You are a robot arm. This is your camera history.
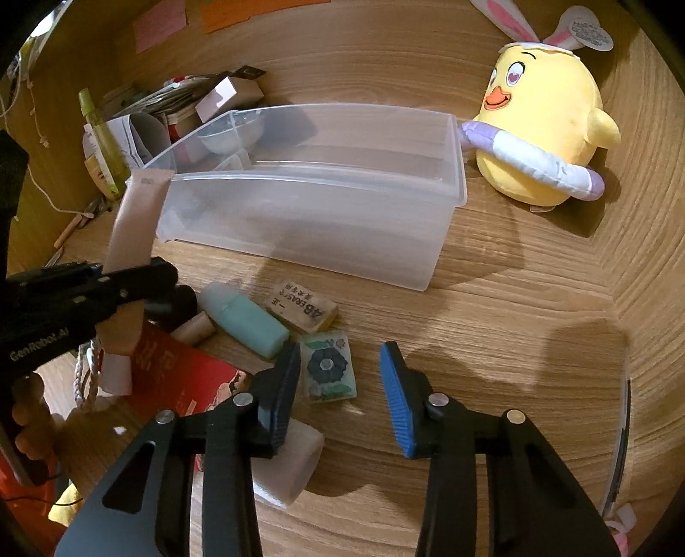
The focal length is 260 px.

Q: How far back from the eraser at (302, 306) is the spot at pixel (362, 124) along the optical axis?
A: 0.076 meters.
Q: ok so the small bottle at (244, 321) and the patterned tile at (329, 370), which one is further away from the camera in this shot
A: The small bottle.
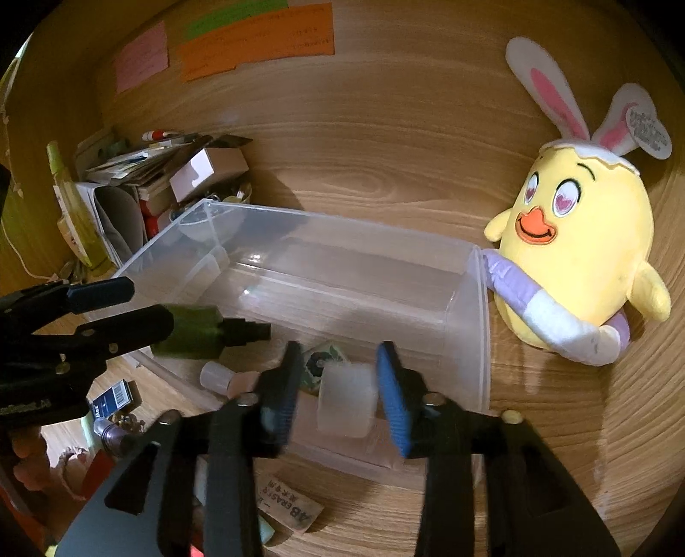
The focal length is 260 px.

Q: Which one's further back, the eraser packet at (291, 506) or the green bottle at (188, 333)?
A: The green bottle.
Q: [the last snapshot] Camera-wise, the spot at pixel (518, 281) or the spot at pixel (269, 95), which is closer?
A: The spot at pixel (518, 281).
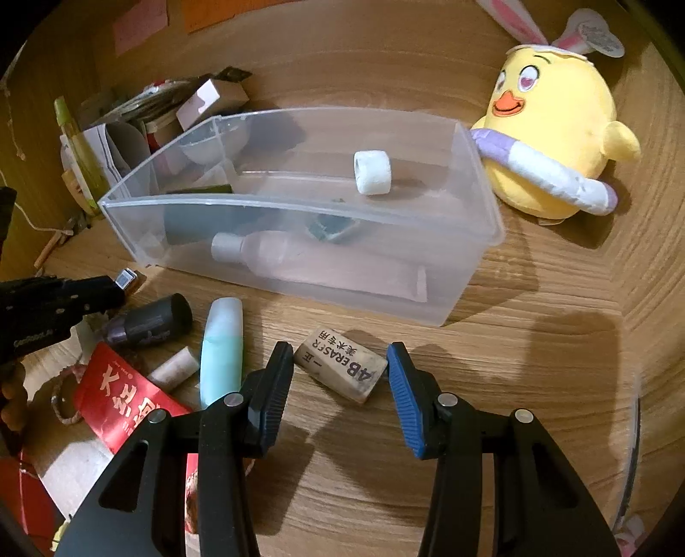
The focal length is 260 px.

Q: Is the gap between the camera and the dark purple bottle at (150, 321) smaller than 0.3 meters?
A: Yes.
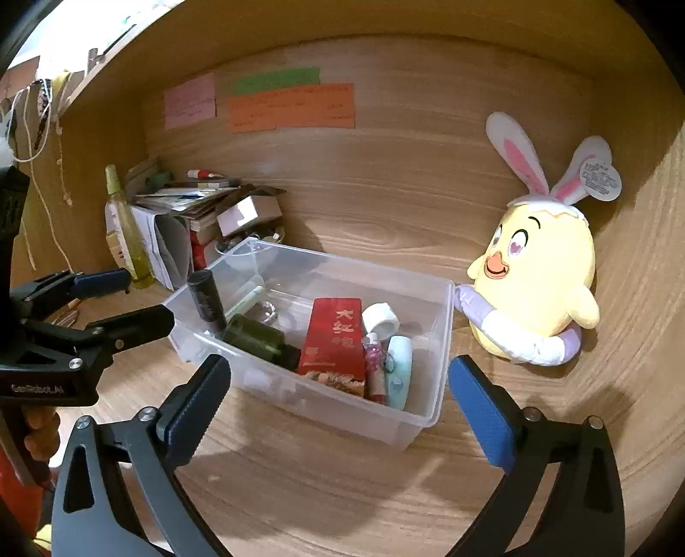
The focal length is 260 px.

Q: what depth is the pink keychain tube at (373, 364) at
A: 0.222 meters.
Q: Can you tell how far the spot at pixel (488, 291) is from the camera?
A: 0.232 meters.
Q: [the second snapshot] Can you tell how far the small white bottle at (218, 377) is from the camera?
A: 0.159 meters.
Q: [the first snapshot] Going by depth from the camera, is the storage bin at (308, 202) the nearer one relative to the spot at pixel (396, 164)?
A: Yes.
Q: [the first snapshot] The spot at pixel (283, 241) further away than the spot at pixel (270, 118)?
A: No.
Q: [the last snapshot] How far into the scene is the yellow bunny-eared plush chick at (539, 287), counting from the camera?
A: 0.183 meters.
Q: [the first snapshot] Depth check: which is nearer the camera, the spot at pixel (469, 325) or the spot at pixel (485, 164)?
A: The spot at pixel (469, 325).
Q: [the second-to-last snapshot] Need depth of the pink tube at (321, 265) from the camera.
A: 0.130 meters.
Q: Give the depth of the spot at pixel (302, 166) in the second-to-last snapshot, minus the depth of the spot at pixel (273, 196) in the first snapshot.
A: 0.116 meters.
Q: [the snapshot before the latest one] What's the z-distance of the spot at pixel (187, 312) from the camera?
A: 0.149 meters.
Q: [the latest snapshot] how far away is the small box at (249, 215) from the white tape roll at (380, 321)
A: 0.228 meters.
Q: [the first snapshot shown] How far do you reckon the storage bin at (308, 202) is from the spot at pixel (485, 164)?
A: 0.181 meters.
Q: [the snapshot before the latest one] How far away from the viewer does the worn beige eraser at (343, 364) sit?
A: 0.115 meters.
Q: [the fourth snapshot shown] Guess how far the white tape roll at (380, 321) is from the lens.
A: 0.264 meters.
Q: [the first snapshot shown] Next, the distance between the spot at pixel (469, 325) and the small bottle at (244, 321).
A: 0.135 meters.
